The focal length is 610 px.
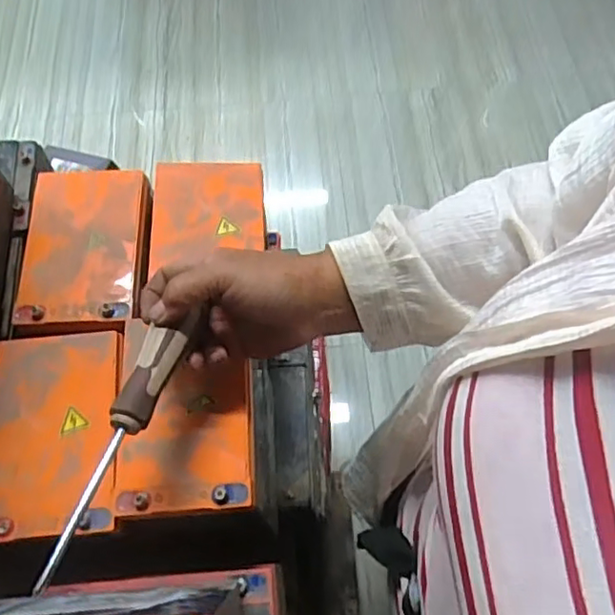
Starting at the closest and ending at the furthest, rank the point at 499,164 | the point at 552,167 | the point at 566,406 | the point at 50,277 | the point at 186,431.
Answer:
the point at 566,406 → the point at 552,167 → the point at 186,431 → the point at 50,277 → the point at 499,164

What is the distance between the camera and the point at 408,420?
394 mm

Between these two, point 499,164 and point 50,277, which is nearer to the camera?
point 50,277

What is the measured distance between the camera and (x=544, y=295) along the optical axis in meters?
0.28

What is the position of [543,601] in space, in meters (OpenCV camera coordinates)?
(0.084, 0.105, 0.224)

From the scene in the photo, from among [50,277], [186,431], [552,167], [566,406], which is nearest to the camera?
[566,406]

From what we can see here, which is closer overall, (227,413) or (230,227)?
(227,413)

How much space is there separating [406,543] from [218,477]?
138 millimetres

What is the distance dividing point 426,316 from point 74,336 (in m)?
0.28

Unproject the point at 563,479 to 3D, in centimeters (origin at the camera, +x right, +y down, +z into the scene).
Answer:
(9.4, 6.3, 22.8)

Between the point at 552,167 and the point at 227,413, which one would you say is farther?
the point at 227,413

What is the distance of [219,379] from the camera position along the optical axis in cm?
46.1

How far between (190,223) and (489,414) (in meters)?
0.34

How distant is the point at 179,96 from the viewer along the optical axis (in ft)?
6.25

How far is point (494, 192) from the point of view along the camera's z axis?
402 millimetres

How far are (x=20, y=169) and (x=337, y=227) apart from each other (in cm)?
144.9

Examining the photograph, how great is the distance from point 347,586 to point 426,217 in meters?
0.93

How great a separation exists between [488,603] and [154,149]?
5.515 feet

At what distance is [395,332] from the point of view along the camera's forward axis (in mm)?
430

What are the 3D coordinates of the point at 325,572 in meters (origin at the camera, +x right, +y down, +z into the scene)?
(0.033, 0.489, 1.148)

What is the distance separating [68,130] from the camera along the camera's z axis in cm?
174.7

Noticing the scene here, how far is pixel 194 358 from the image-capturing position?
41.4cm

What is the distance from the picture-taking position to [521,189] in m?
0.40
